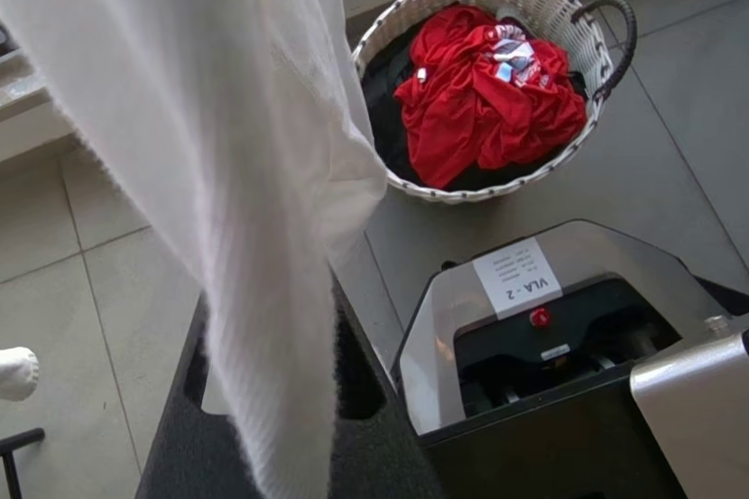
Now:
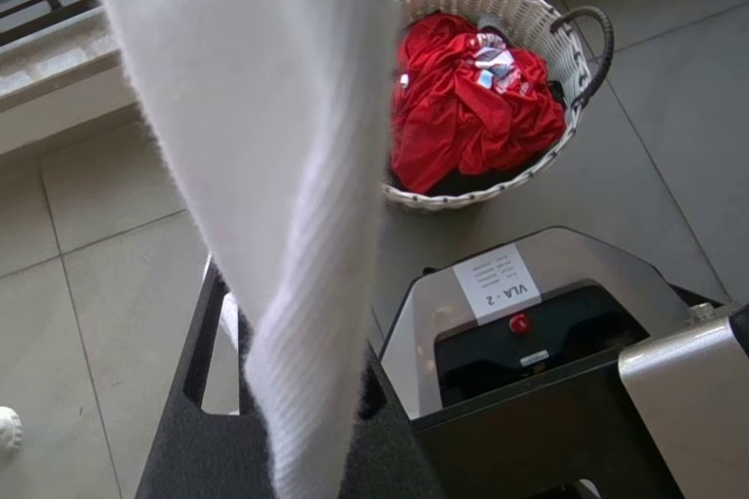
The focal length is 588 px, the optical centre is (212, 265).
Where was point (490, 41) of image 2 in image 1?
[509, 33]
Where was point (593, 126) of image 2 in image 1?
[617, 118]
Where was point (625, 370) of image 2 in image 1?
[637, 386]
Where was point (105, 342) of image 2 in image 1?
[126, 337]
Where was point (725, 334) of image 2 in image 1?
[737, 350]
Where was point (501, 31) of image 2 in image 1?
[520, 21]
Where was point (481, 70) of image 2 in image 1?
[500, 63]
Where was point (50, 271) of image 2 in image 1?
[71, 267]
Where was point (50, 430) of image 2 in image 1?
[75, 424]
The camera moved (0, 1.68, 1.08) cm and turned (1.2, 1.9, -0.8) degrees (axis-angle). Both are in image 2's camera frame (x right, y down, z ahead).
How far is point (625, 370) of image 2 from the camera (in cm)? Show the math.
Same point in image 1: (637, 386)
Lens distortion: small
Without the rotation = (637, 386) rotated by (-1.2, -1.9, 0.8) degrees = (608, 402)
Shift in y = 402 - 370 = 32 px
Pixels from centre = 402 - 265 = 137 px
Depth = (focal length * move down - pixels from centre * move ahead) / shift = (588 * 1.68 - 137 * 1.08) / 32 = (987.84 - 147.96) / 32 = 839.88 / 32 = 26.2 cm
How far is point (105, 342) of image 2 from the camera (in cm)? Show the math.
Same point in image 1: (126, 337)
Lens distortion: small
Without the rotation = (126, 337) rotated by (-1.2, -1.9, 0.8) degrees = (105, 349)
Shift in y = 349 - 342 = 7 px, too small to triangulate
Depth by eye ~ 132.6 cm
